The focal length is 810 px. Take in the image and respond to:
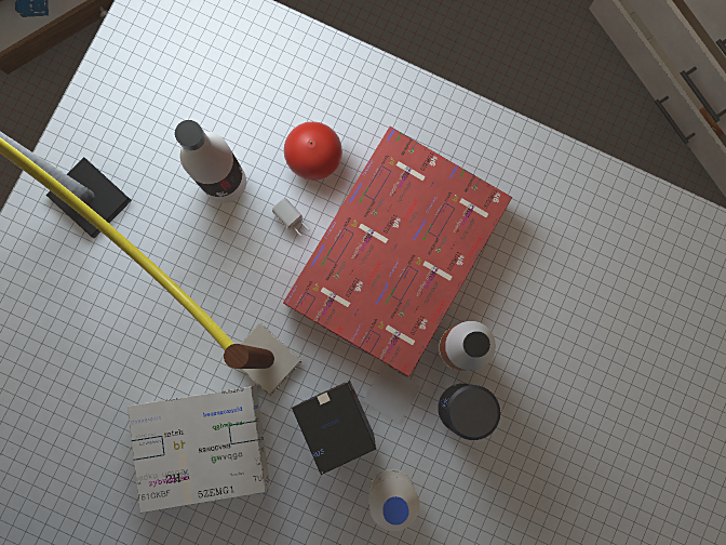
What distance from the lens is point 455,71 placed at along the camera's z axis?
6.865ft

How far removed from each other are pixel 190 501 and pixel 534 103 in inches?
56.68

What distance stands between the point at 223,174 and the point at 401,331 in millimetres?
298

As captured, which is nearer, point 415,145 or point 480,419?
point 480,419

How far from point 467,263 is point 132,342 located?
0.459 metres

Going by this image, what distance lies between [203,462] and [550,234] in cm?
55.2

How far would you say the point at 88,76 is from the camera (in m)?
1.147

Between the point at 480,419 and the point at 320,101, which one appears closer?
the point at 480,419

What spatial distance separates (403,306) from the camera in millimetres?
1053

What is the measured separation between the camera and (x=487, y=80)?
6.855ft

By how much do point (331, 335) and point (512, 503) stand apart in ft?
1.086

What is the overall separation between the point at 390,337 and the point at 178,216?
13.26 inches

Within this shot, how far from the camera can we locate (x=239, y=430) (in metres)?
1.036

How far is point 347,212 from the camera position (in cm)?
106.8

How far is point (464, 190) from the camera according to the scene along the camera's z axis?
1.071 m

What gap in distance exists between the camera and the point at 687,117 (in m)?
1.981

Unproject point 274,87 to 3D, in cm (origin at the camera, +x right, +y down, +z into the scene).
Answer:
(-12.3, -25.9, 114.5)

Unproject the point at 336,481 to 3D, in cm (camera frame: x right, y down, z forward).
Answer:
(-3.5, 27.7, 108.1)

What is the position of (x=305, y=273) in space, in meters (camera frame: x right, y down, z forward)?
(-0.075, 0.001, 1.058)

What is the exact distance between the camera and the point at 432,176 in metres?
1.073
